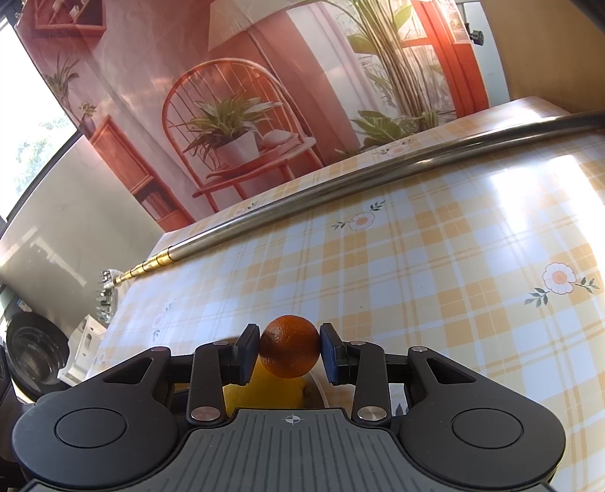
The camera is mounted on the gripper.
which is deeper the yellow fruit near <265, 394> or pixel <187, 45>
pixel <187, 45>

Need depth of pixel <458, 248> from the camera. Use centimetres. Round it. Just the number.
22

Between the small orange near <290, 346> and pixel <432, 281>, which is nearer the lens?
small orange near <290, 346>

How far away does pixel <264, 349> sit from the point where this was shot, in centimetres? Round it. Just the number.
13

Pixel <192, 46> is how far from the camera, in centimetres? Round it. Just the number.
55

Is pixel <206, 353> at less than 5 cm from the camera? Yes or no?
No.

